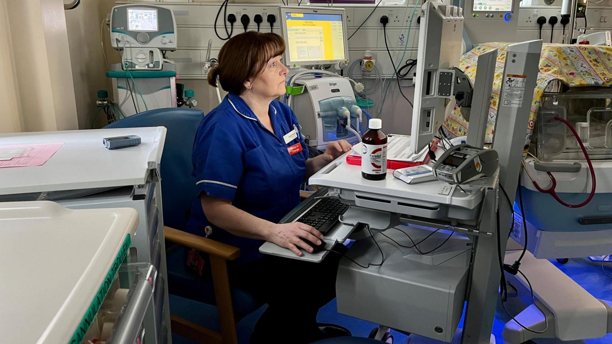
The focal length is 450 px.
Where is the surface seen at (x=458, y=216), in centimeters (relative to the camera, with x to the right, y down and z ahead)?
(36, 10, 105)

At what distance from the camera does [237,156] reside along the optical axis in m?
1.39

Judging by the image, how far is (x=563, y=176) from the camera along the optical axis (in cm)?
152

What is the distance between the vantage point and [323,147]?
250 centimetres

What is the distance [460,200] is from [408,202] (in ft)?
0.39

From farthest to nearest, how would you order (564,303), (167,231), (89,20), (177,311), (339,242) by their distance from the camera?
(89,20), (177,311), (564,303), (167,231), (339,242)

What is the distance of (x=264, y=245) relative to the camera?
3.97 ft

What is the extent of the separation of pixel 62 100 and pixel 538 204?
1.79 metres

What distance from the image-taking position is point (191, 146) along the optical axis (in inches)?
66.7

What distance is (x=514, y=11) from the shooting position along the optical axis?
2.42 metres

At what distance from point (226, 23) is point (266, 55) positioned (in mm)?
1824

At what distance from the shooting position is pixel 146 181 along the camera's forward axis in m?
0.98

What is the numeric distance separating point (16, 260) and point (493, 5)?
2503mm

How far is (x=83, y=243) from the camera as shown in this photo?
625 millimetres

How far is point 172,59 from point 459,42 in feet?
7.58

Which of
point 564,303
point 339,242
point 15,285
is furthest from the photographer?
point 564,303

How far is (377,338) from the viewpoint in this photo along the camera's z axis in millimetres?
1671

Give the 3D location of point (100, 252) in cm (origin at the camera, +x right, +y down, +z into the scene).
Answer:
(-28, 11, 60)

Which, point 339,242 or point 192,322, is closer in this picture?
point 339,242

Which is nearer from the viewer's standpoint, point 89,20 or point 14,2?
point 14,2

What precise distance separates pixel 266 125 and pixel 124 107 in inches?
52.6

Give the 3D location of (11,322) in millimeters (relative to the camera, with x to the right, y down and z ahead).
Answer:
(-305, 156, 461)

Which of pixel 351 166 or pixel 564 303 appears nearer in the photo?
pixel 351 166
